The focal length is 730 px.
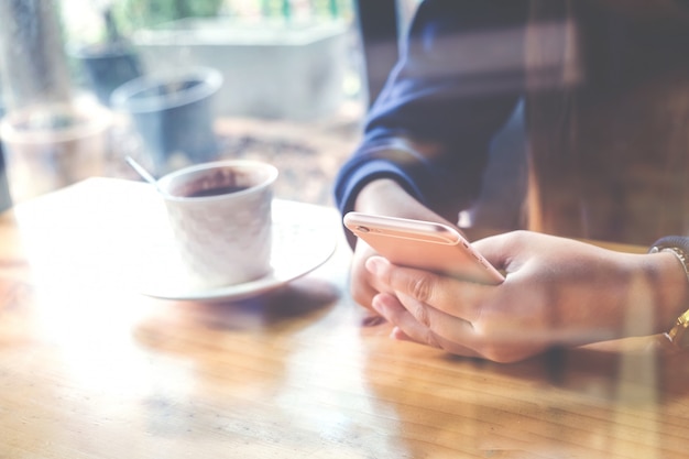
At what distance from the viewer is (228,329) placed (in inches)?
21.0

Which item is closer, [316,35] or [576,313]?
[576,313]

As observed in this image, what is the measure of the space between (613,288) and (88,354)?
362 millimetres

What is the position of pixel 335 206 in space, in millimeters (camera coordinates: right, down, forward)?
(-9, -22, 702)

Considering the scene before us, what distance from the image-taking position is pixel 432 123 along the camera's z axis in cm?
74

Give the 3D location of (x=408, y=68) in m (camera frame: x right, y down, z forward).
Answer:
(0.07, -0.17, 0.77)

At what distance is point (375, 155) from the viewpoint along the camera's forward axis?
2.16ft

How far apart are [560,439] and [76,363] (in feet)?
1.07

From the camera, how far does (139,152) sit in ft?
6.04

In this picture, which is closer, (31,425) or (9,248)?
(31,425)

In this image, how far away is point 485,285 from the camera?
0.46m

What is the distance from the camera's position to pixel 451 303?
1.52 ft

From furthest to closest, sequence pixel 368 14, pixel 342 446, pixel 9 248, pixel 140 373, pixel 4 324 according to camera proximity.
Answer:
pixel 368 14
pixel 9 248
pixel 4 324
pixel 140 373
pixel 342 446

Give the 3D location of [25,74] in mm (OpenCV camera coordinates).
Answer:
(-779, -379, 1773)

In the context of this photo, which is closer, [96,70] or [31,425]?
[31,425]

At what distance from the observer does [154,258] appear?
0.63 m

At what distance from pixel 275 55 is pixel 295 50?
63 millimetres

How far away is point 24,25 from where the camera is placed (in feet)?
5.44

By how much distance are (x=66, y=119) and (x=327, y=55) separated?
811 mm

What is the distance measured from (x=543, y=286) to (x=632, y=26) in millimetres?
439

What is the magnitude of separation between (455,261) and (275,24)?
7.02 ft

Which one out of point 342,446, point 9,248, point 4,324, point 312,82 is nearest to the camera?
point 342,446

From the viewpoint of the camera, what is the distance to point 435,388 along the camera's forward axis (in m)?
0.44
